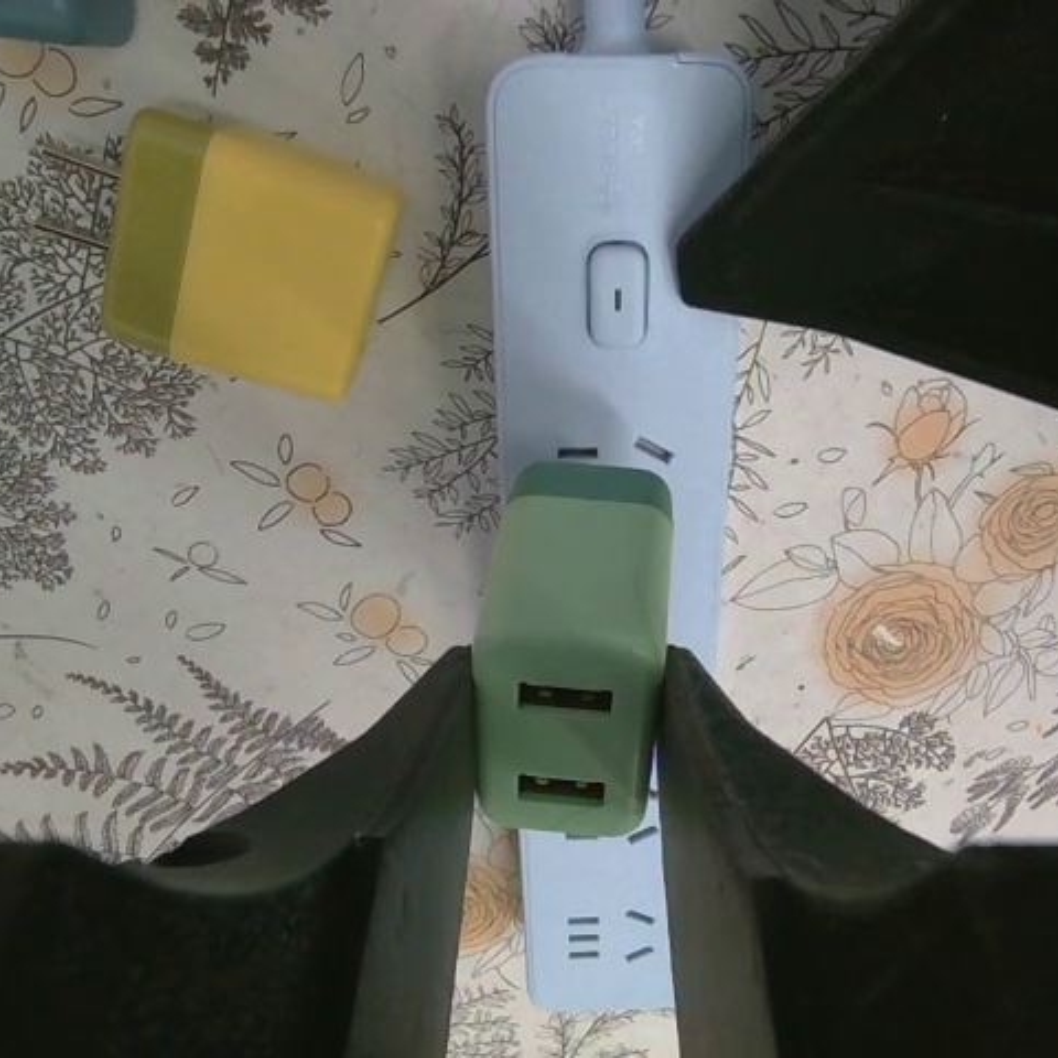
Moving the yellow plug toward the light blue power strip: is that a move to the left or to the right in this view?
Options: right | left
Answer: right
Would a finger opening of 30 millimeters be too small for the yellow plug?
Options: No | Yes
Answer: Yes
